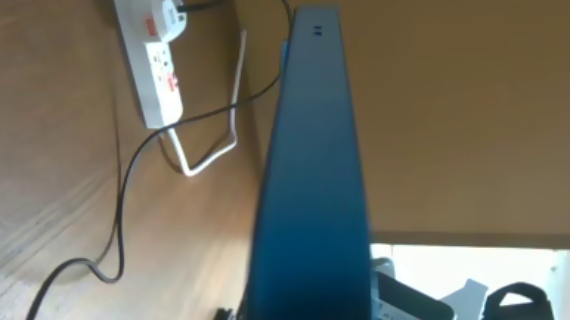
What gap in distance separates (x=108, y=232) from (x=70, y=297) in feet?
0.254

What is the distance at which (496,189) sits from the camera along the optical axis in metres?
0.914

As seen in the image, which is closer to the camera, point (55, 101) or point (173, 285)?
point (55, 101)

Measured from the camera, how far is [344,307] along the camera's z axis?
0.210 feet

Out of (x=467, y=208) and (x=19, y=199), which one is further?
(x=467, y=208)

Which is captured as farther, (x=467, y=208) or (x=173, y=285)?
(x=467, y=208)

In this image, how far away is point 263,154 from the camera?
1042mm

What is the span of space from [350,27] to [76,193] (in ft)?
1.892

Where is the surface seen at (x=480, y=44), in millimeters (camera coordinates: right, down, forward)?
(341, -200, 808)

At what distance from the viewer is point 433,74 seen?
849 mm

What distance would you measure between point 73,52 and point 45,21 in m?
0.040

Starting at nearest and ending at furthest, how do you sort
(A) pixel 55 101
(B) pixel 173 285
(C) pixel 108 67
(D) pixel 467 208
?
(A) pixel 55 101 < (C) pixel 108 67 < (B) pixel 173 285 < (D) pixel 467 208

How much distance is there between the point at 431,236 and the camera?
986 millimetres

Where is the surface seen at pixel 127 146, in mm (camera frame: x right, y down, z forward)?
(-171, -15, 538)

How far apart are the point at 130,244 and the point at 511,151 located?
2.275 feet

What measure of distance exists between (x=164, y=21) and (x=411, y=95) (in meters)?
0.514

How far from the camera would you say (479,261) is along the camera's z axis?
2.814m

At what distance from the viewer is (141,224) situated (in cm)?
55.9

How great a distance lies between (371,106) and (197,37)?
356 mm

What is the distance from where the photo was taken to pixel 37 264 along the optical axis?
40.2 centimetres

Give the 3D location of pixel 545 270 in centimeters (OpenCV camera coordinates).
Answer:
(156.4, 66.5, 275.7)

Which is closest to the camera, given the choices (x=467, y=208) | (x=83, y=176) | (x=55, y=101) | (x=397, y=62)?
(x=55, y=101)

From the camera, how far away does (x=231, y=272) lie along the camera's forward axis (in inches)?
32.55
